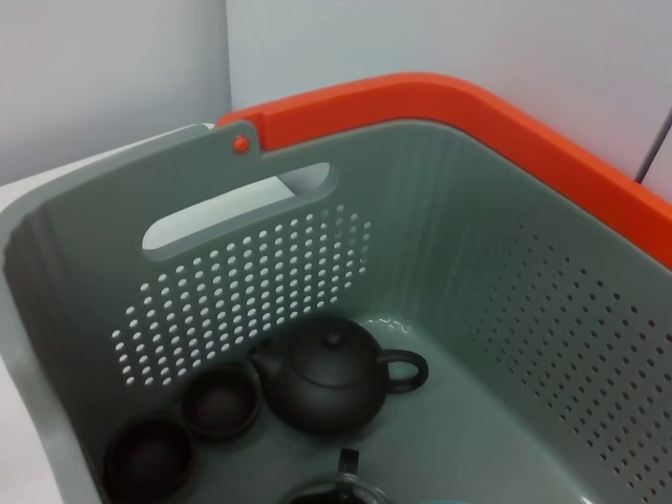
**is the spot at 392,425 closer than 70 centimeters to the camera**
yes

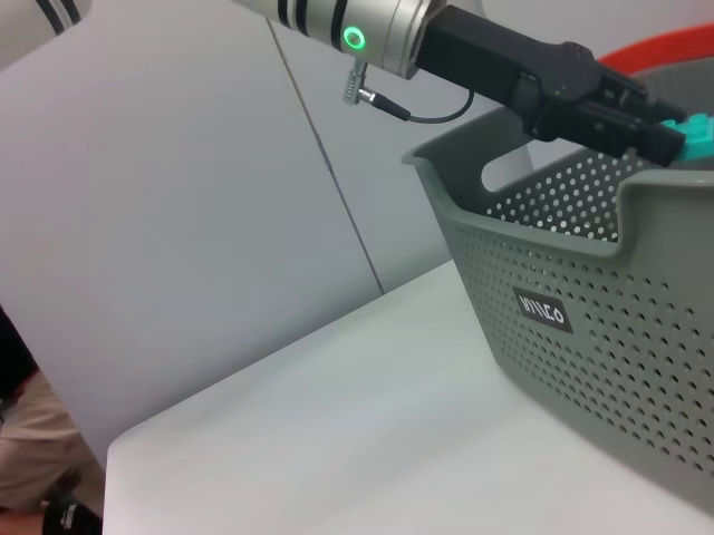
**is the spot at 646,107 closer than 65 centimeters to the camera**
yes

